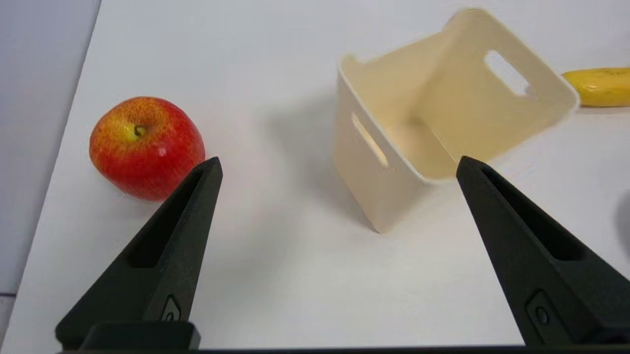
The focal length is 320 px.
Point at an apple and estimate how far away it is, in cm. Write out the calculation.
Location: (145, 146)
Edges: (110, 181), (181, 109)
Size in pixels = sqrt((181 - 110)^2 + (181 - 109)^2) = 101 px
Real size: about 7.3 cm
Depth = focal length * real size / size in pixels = 320 * 7.3 / 101 = 23.1 cm
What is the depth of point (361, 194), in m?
0.264
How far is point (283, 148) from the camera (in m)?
0.306
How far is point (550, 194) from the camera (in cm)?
29.3
